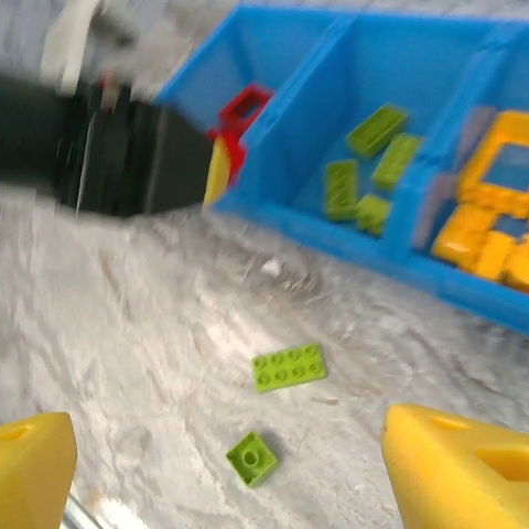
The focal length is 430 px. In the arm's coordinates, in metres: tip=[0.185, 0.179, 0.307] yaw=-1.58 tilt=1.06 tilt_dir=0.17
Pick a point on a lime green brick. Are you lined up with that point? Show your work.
Lime green brick: pixel (403, 146)
Where the gripper would land if it went straight down: (346, 512)
Offset right in the image ≈ 0.119 m
Offset up in the image ≈ 0.330 m
Image right, in the arm's axes = (cos(yaw), sin(yaw)) = (cos(-1.58), sin(-1.58)) = (-0.009, -1.000)
Image up, in the arm's axes = (-sin(yaw), cos(yaw)) = (1.000, -0.009)
Move = offset right * image right + offset up * image up = 0.119 * (-0.009, -1.000) + 0.330 * (1.000, -0.009) = (0.329, -0.122) m
Goal = tip + move = (0.185, 0.179) + (0.329, -0.122) = (0.514, 0.057) m
Length of the move = sqrt(0.329^2 + (-0.122)^2) = 0.351 m
Lined up (within 0.02 m)? 0.351 >= 0.02, so no
